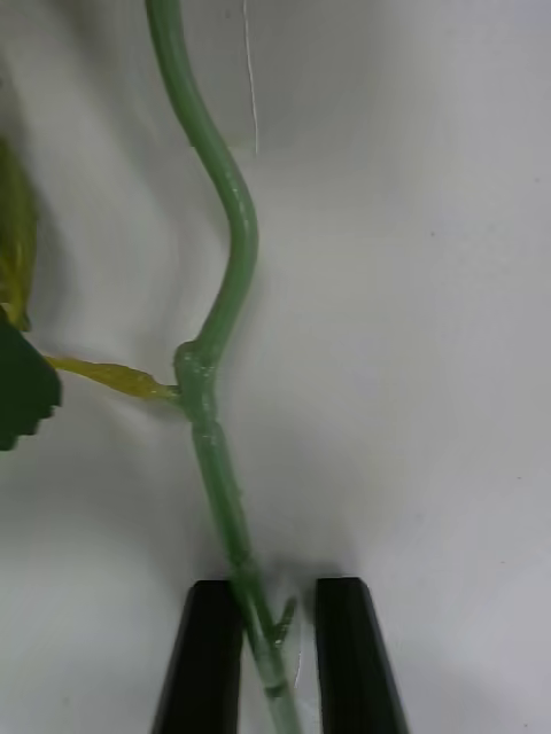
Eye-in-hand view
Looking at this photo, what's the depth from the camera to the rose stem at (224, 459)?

~0.089 meters.

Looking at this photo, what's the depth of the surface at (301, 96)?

~0.073 meters.

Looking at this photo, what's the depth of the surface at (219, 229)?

~0.080 meters.

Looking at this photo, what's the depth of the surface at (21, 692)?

~0.102 meters.

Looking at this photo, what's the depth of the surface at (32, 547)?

~0.094 meters.

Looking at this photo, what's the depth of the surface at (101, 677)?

~0.102 meters.

